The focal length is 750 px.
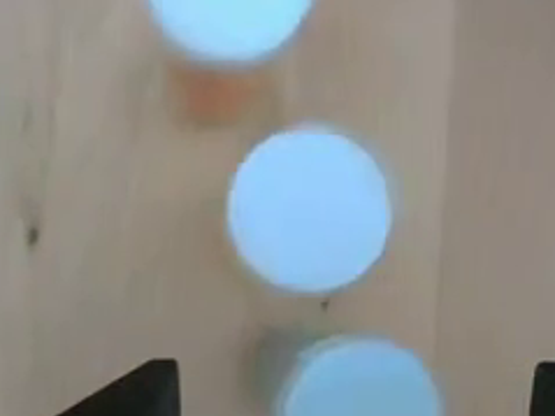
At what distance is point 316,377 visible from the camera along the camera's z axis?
0.390ft

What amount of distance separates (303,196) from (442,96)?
0.087 meters

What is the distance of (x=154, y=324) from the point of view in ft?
0.582

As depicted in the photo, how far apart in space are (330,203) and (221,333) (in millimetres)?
75

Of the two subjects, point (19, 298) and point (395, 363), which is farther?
point (19, 298)

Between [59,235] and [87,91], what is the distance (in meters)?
0.034

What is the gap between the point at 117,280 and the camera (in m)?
0.177

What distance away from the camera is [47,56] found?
6.95 inches

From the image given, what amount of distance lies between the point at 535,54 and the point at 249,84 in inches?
2.97

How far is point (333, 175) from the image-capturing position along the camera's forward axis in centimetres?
11.6

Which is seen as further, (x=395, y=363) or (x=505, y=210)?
(x=505, y=210)

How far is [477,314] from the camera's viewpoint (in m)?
0.190

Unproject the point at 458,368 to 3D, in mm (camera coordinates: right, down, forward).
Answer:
(46, 41, 189)

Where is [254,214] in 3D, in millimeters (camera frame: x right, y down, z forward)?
(-4, 1, 114)

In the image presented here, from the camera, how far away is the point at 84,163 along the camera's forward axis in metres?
0.177

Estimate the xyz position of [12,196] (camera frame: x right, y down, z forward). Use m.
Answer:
(-0.061, -0.002, 0.174)

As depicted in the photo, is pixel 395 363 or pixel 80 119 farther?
pixel 80 119

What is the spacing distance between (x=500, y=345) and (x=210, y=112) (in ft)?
0.309

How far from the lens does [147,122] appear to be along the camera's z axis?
7.10 inches

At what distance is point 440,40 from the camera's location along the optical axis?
7.49 inches

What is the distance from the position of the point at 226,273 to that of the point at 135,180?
3.1 cm
